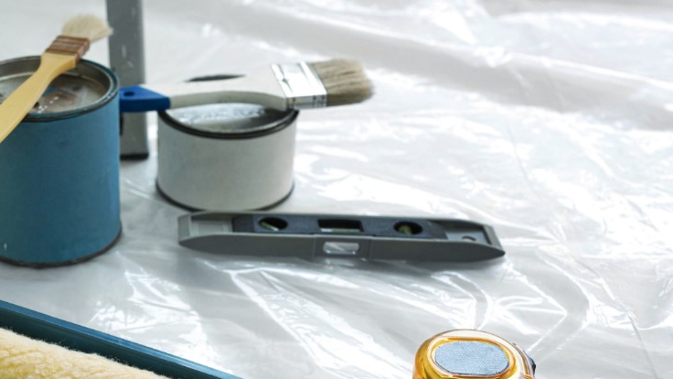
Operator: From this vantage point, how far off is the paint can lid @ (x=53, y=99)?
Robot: about 45.0 inches
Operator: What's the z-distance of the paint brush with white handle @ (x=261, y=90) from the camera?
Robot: about 47.0 inches
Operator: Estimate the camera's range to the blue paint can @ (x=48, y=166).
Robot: about 44.0 inches
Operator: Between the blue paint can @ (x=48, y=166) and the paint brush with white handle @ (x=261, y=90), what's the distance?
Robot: about 7.3 inches
